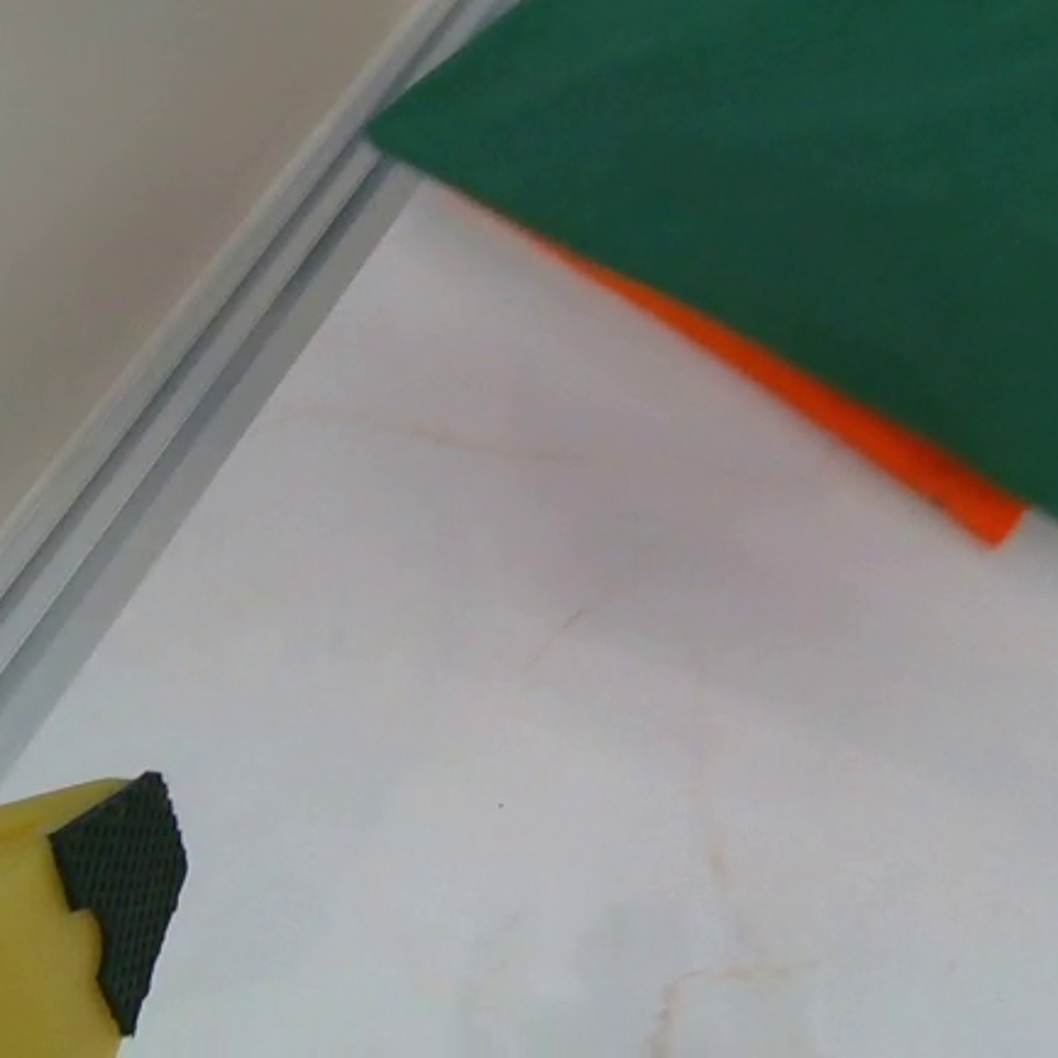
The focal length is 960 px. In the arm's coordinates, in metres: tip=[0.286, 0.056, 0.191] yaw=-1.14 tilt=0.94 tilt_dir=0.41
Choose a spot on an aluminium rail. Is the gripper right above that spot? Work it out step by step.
Aluminium rail: at (216, 399)
Spot straight below the gripper: (630, 921)
Offset right in the image ≈ -0.138 m
Offset up in the image ≈ 0.160 m
Image right, in the arm's axes = (cos(yaw), sin(yaw)) = (cos(-1.14), sin(-1.14)) = (0.418, -0.909)
Image up, in the arm's axes = (-sin(yaw), cos(yaw)) = (0.909, 0.418)
Move = offset right * image right + offset up * image up = -0.138 * (0.418, -0.909) + 0.160 * (0.909, 0.418) = (0.088, 0.192) m
Target = tip + move = (0.286, 0.056) + (0.088, 0.192) = (0.374, 0.248) m
Length of the move = sqrt(0.088^2 + 0.192^2) = 0.211 m
Lined up (within 0.02 m)? 0.211 >= 0.02, so no
